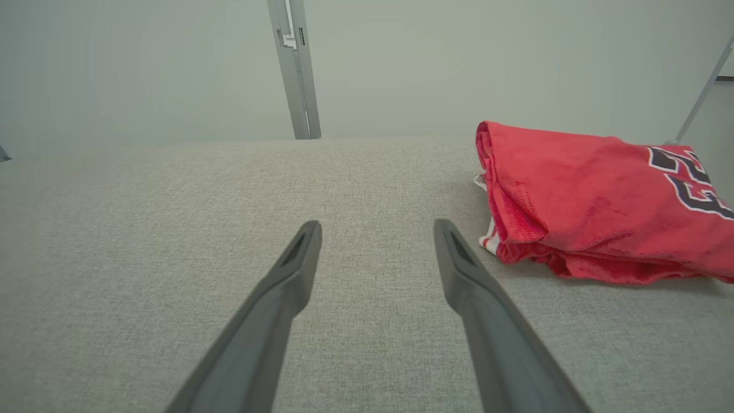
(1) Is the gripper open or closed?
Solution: The gripper is open, with a gap between its two fingers.
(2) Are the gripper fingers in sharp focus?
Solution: No, the gripper fingers look blurry.
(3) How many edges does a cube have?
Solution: A cube has twelve edges.
(4) Which of these two is further from the camera: the spot at pixel 104,350, the spot at pixel 467,145? Return JSON.
Solution: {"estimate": "spot at pixel 467,145"}
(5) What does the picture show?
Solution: A gripper's two grey fingers point over a light grey surface with a folded red cloth with dark, white-edged lettering on the right and a pale wall behind.
